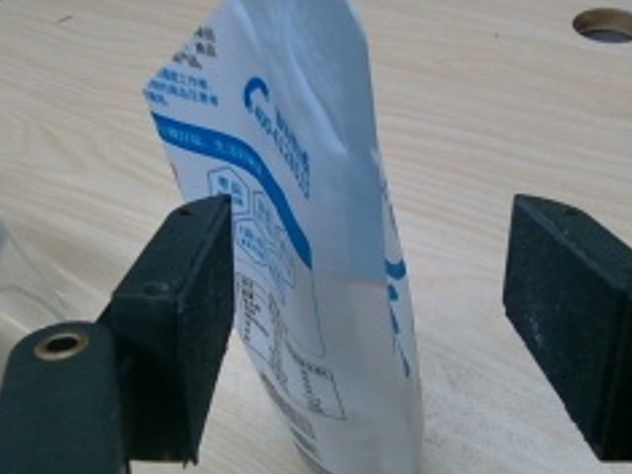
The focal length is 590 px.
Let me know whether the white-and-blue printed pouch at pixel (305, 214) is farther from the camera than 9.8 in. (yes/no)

no

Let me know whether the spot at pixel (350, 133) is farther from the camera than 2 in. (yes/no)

yes

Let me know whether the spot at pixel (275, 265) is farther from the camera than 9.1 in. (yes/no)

no

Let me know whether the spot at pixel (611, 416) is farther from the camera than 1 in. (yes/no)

yes

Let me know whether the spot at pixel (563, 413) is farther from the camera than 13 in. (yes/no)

no

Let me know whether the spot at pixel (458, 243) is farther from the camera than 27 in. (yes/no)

no

